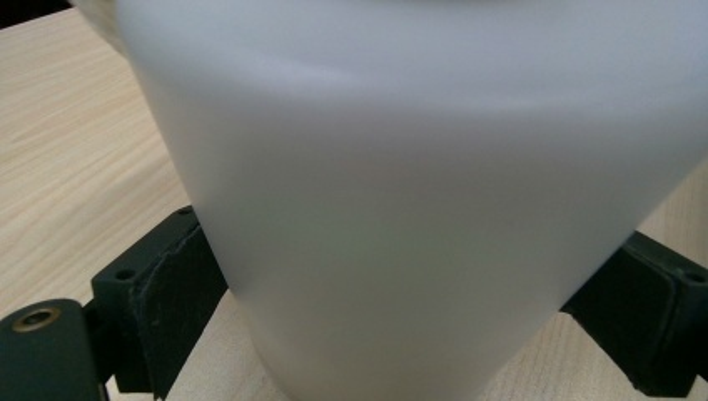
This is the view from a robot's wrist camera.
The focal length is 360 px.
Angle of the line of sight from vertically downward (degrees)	42
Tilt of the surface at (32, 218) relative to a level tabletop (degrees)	0
